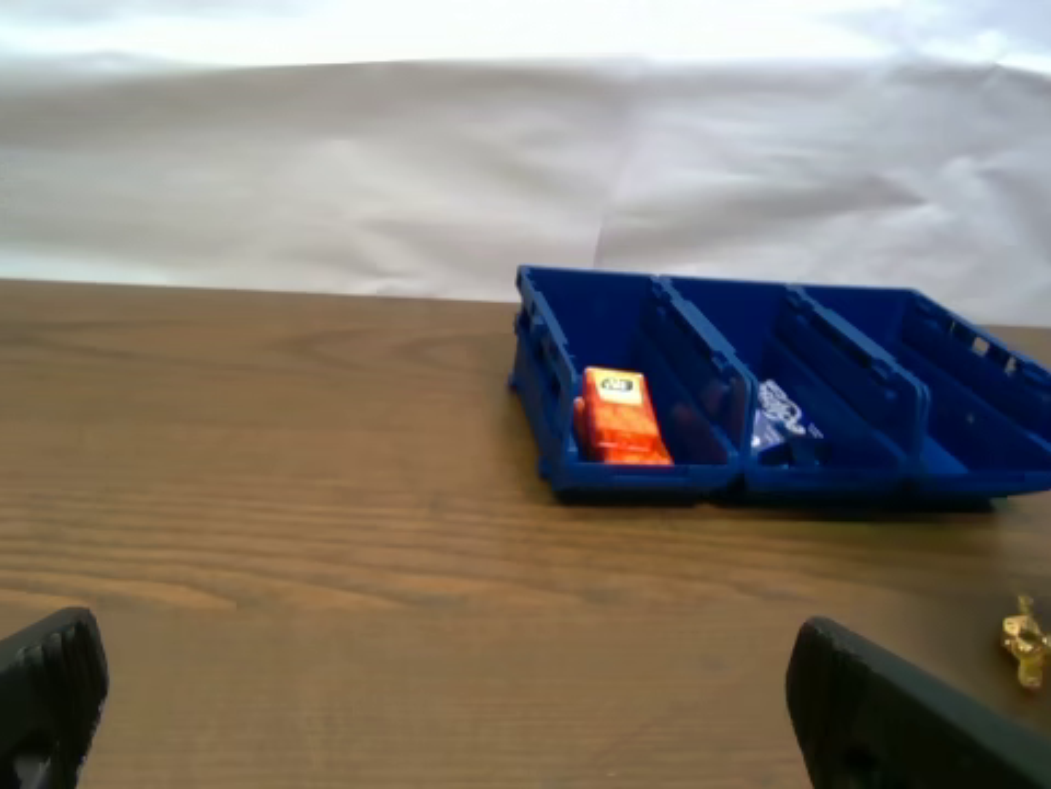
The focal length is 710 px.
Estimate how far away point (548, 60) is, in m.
0.53
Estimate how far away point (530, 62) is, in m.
0.53
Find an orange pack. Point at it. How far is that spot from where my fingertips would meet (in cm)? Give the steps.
Where the fingertips would meet: pixel (433, 659), depth ~ 9.6 cm
Orange pack: pixel (614, 417), depth ~ 39.6 cm
Forward = object depth - fingertip depth = 39.6 - 9.6 = 30.0 cm
Right of the fingertips ~ 10.2 cm
Down from the fingertips ~ -2.4 cm
Distance = sqrt(forward**2 + right**2 + down**2) = sqrt(30.0**2 + 10.2**2 + (-2.4)**2) = 31.8 cm
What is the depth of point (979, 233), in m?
0.64
